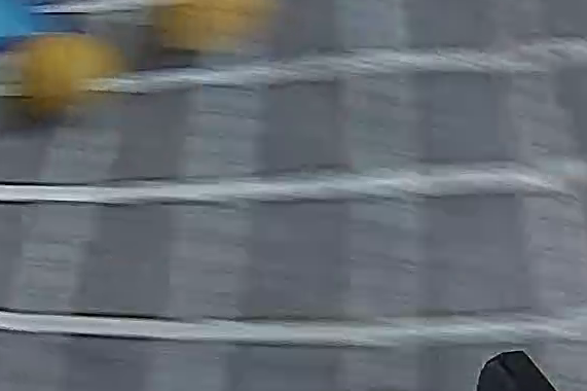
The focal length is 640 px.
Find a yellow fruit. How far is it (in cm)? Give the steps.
Pixel: (62, 73)
Endpoints: (66, 34), (71, 110)
Apparent size = √((71 − 66)² + (110 − 34)²) = 76 px
Actual size ≈ 2.2 cm
Distance from the camera = focal length × actual size / apparent size = 640 × 2.2 / 76 = 18.5 cm
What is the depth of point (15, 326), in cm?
15.5
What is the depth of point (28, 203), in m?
0.18
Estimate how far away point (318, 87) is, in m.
0.17
